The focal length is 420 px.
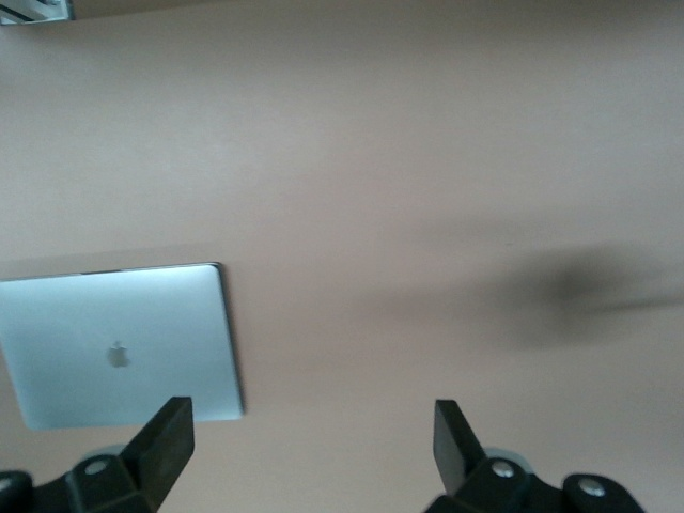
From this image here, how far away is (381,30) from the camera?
45.5cm

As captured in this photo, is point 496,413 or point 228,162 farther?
point 496,413

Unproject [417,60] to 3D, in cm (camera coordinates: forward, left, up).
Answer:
(45.9, -8.1, 22.1)

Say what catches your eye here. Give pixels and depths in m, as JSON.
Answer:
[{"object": "laptop", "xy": [123, 342], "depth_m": 0.529}]

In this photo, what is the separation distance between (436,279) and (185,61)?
388 millimetres

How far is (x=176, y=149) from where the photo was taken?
1.600 ft

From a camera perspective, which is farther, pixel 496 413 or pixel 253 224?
pixel 496 413

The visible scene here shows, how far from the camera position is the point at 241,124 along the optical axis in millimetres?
479

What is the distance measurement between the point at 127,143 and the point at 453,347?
0.469m

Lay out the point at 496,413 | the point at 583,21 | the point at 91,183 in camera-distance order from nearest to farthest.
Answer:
the point at 583,21, the point at 91,183, the point at 496,413

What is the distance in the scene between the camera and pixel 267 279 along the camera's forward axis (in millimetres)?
513

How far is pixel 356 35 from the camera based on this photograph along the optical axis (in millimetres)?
457

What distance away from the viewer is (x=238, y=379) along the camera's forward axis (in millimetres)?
539

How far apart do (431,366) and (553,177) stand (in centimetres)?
27.0

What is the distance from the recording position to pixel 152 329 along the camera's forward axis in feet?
1.719

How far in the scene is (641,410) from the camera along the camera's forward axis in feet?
1.731

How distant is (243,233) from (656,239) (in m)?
0.494

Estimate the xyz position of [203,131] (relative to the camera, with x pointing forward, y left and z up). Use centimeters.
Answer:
(48.3, 16.5, 14.8)
